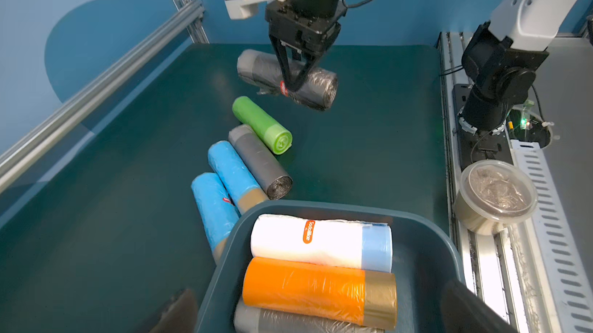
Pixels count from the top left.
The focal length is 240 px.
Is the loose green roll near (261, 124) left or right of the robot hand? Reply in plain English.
With respect to the fingers, the loose green roll near (261, 124) is located on the left.
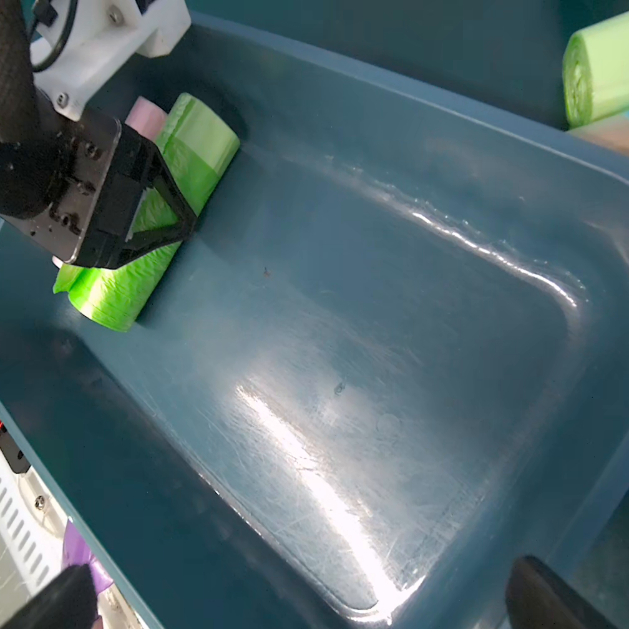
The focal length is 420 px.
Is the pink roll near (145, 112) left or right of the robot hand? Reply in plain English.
With respect to the fingers, the pink roll near (145, 112) is located on the left.
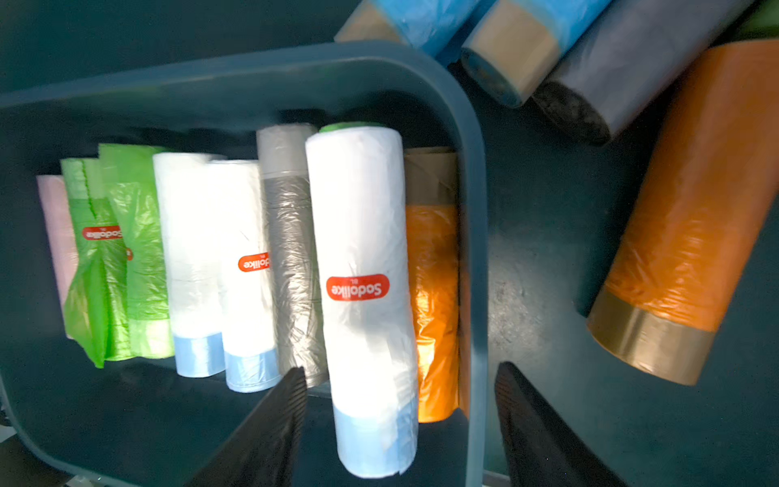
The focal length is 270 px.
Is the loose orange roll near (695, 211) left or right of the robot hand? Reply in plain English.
With respect to the fingers, the loose orange roll near (695, 211) is located on the right.
